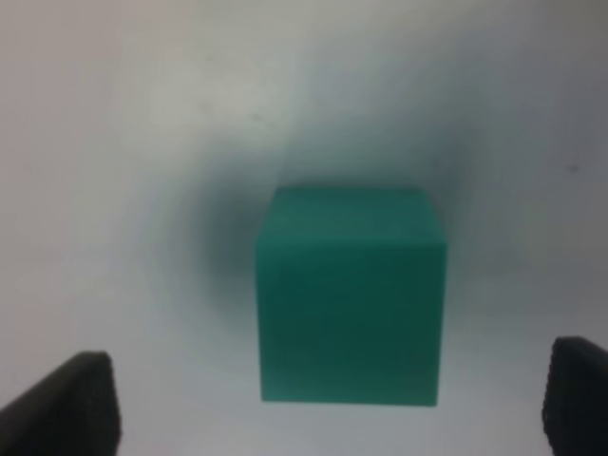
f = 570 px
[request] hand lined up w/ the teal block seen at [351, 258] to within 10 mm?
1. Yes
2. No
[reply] 2. No
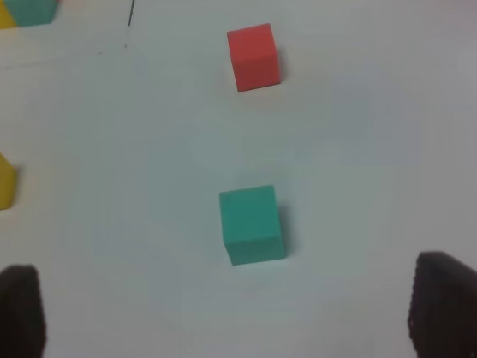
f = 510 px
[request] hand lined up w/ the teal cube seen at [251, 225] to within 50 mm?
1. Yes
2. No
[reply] 2. No
